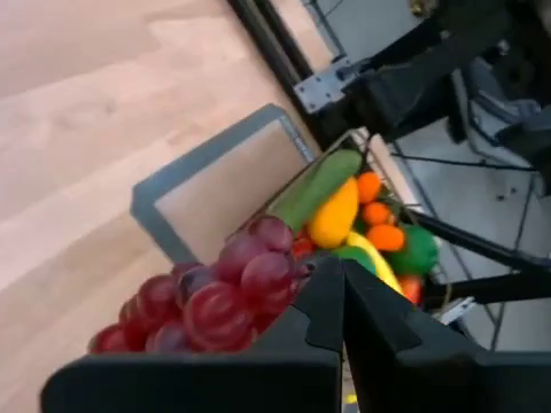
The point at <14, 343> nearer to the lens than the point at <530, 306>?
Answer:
yep
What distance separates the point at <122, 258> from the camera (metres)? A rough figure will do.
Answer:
0.38
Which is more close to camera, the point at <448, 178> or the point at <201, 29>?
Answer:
point at <201, 29>
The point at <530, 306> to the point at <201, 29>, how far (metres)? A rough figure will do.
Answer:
3.78
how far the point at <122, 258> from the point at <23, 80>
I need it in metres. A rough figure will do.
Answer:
0.19
